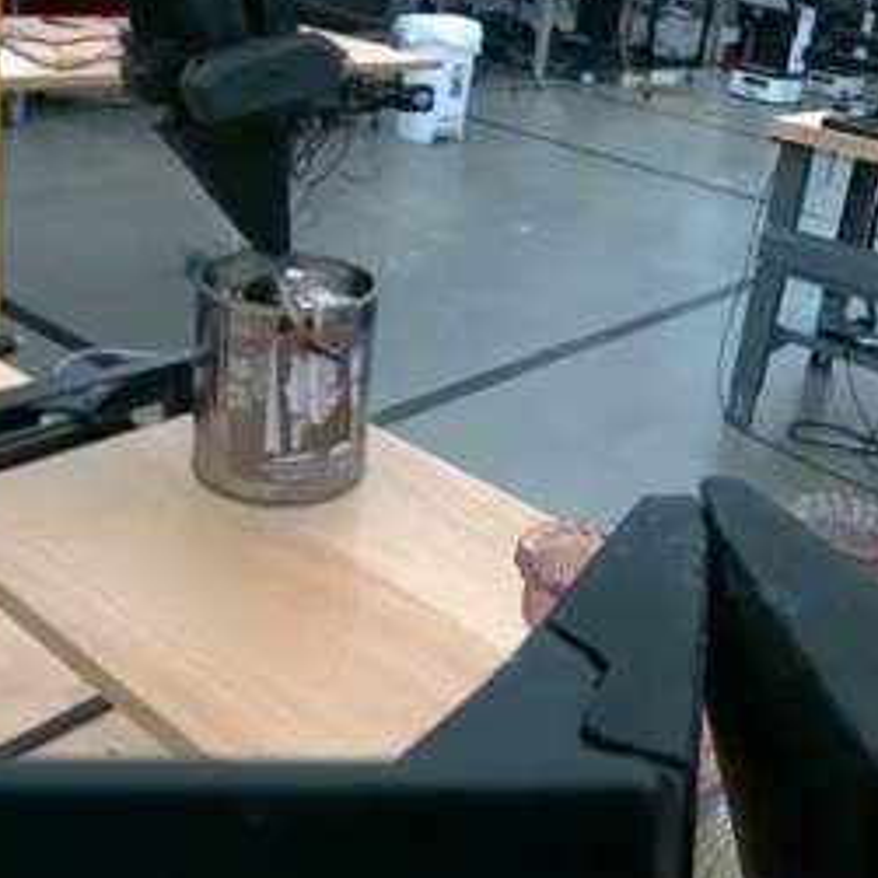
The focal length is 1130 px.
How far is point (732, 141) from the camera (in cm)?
589.2
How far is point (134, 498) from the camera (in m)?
0.471
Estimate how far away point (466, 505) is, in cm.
50.8
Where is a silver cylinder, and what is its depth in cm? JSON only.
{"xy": [285, 309], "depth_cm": 45.8}
